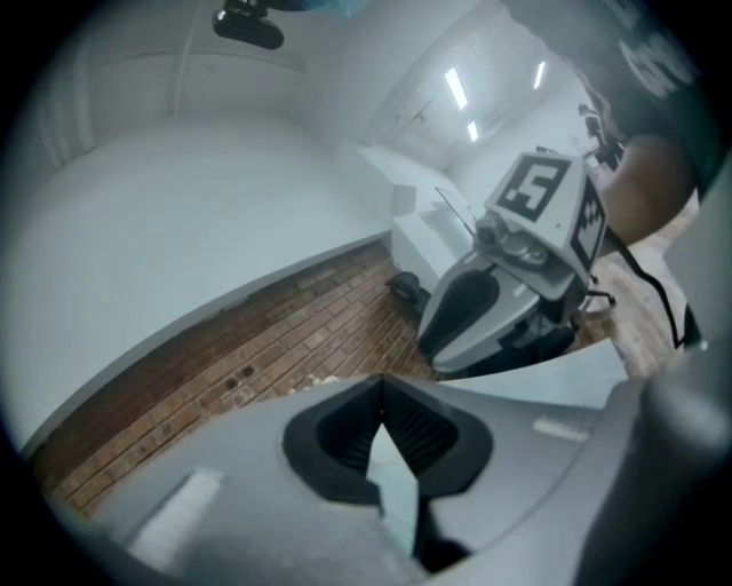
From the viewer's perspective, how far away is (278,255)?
2.017 feet

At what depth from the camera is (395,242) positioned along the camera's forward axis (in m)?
1.212

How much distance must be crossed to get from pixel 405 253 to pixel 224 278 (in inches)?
41.82

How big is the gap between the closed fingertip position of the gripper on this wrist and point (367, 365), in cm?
71.2

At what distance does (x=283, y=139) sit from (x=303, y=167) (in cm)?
40.9

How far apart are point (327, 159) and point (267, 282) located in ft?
3.694

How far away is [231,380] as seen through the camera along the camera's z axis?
450mm

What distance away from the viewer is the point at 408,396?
0.084 metres

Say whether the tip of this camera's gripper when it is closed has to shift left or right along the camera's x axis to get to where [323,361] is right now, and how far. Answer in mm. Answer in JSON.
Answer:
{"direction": "left", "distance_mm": 206}

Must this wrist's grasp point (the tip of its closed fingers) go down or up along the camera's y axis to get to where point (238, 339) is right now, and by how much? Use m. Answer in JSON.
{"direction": "down", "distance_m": 0.120}

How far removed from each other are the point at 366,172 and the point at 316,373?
1304 millimetres

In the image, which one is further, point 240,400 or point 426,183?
point 426,183

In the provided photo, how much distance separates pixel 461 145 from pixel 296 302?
5.813 metres

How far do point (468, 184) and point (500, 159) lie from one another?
1.196 m

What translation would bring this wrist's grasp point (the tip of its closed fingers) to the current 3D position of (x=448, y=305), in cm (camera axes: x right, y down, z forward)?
(6.3, -4.0, 4.2)

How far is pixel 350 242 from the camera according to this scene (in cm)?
87.9

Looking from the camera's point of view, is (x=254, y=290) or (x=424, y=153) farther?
(x=424, y=153)

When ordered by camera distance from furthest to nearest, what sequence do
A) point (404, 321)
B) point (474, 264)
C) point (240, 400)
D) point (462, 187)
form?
point (462, 187)
point (404, 321)
point (240, 400)
point (474, 264)

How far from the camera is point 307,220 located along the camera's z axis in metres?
0.770

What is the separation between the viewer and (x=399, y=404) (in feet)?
0.297

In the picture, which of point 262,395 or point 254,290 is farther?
point 254,290

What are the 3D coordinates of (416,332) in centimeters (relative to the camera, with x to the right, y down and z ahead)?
(27.6, 25.5, 102.6)

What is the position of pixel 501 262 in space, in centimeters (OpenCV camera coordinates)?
(10.5, -2.3, 12.0)

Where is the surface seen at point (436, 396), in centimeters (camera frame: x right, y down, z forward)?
(3.3, 5.5, 7.8)

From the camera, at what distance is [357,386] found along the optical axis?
0.094 metres

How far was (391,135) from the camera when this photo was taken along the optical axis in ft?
7.878

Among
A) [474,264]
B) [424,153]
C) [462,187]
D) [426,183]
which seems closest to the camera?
[474,264]
